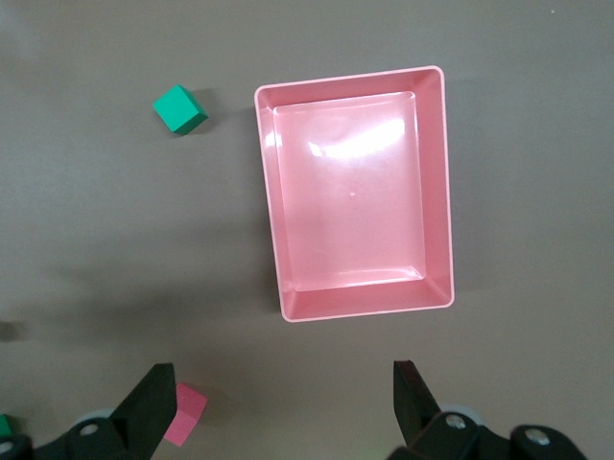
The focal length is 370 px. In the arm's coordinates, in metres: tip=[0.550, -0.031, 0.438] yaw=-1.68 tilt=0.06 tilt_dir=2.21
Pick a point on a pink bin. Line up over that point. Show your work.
Pink bin: at (436, 192)
Going straight down, the gripper lands at: (312, 224)
Gap right in the image ≈ 0.178 m
Gap up in the image ≈ 0.054 m
Image right, in the arm's axes = (cos(yaw), sin(yaw)) = (cos(-1.68), sin(-1.68)) = (-0.109, -0.994)
Image up, in the arm's axes = (-sin(yaw), cos(yaw)) = (0.994, -0.109)
Move = gap right · image right + gap up · image up = 0.178 · (-0.109, -0.994) + 0.054 · (0.994, -0.109) = (0.034, -0.183) m
New position = tip + move = (0.550, -0.031) + (0.034, -0.183) = (0.584, -0.214) m
Length of the move = √(0.034² + (-0.183)²) = 0.186 m
Already lined up (within 0.02 m)? 0.186 ≥ 0.02, so no
